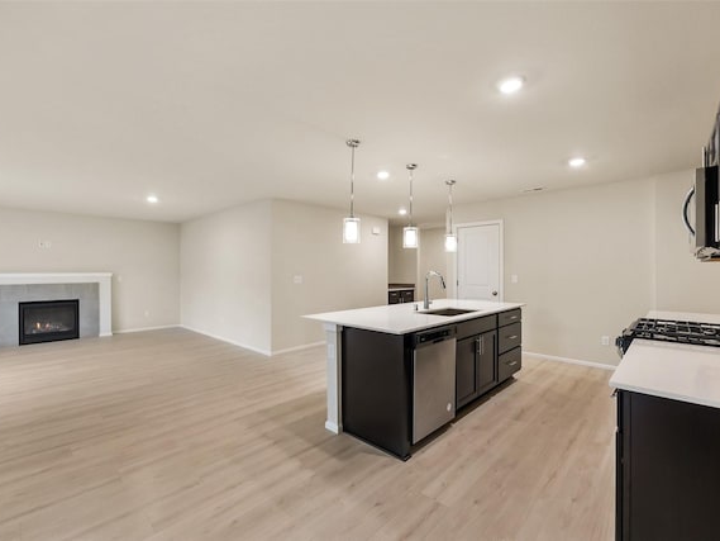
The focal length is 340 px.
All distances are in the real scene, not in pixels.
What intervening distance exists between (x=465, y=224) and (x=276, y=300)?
11.2 feet

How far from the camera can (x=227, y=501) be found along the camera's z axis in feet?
6.58

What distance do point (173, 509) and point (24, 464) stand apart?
4.51 ft

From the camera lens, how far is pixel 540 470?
2.38 meters

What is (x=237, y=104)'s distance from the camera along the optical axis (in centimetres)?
236

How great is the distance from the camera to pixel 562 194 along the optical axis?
503cm

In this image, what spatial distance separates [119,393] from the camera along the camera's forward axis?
12.2ft

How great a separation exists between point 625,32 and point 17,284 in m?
8.70

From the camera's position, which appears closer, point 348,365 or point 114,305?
point 348,365

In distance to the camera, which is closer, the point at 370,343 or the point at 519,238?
the point at 370,343

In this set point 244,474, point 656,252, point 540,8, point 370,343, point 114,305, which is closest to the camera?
point 540,8

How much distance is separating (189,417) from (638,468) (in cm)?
323

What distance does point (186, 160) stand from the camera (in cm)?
354

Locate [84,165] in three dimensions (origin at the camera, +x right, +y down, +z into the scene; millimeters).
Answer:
(-3018, -1147, 3634)

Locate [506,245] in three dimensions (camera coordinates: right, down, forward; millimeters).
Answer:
(2283, -398, 5514)

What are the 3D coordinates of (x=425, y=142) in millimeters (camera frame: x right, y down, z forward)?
(578, -1142, 3109)

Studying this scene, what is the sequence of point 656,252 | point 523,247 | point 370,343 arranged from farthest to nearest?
point 523,247
point 656,252
point 370,343

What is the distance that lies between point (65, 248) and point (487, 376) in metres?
7.90

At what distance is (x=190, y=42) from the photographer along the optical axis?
170 centimetres

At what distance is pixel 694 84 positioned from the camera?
2.20m

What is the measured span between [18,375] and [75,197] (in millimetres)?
2649

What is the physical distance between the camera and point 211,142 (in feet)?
10.0

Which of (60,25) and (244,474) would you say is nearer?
(60,25)
